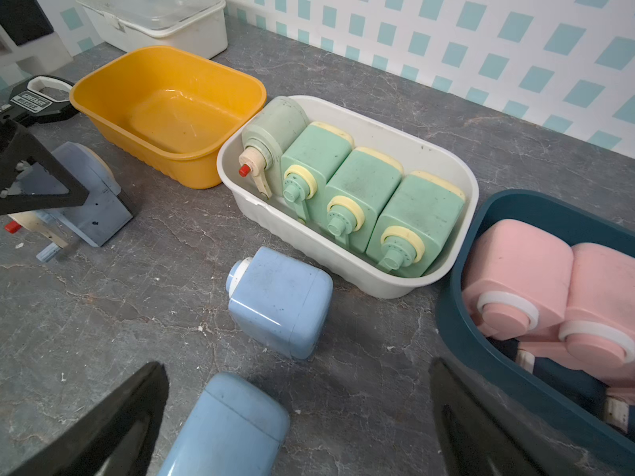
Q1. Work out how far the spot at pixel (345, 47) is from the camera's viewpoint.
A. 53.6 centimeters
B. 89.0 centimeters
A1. A. 53.6 centimeters

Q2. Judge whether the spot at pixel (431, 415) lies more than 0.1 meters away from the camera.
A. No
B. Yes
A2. B. Yes

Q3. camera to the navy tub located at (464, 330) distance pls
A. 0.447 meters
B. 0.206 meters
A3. B. 0.206 meters

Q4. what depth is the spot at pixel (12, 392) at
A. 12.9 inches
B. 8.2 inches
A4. B. 8.2 inches

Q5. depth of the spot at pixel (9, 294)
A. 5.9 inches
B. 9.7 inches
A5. B. 9.7 inches

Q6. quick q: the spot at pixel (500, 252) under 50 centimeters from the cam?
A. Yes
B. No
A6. A. Yes

